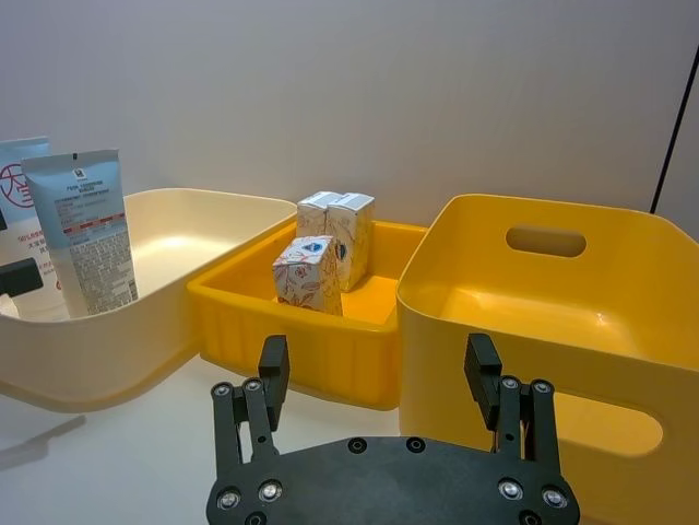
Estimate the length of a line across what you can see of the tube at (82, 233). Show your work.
True size: about 5.8 cm
Edge pixels: (46, 239), (127, 227)
Size in the image = sqrt((127 - 46)^2 + (239 - 227)^2) = 82 px
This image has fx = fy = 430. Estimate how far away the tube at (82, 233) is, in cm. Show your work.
Distance from the camera = focal length * true size / size in the image = 430 * 5.8 / 82 = 30.4 cm
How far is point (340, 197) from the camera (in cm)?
49.5
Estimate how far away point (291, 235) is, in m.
0.491
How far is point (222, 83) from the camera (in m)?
0.551
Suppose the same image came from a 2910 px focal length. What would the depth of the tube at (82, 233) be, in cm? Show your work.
Distance from the camera = focal length * true size / size in the image = 2910 * 5.8 / 82 = 205.8 cm
